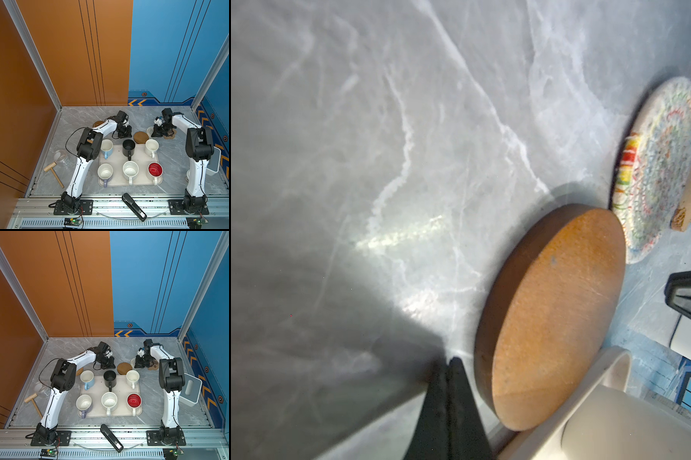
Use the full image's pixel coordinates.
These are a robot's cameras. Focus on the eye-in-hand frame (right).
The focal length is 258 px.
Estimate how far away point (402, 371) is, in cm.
8.6
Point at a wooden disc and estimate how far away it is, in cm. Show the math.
Pixel: (552, 315)
Opposite edges: (499, 417), (597, 208)
Size in pixels = √((597 − 499)² + (417 − 208)²) = 231 px
Physical size ≈ 9.6 cm
Depth = focal length × physical size ÷ size in pixels = 258 × 9.6 ÷ 231 = 10.7 cm
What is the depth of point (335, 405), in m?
0.074
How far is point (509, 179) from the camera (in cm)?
9.3
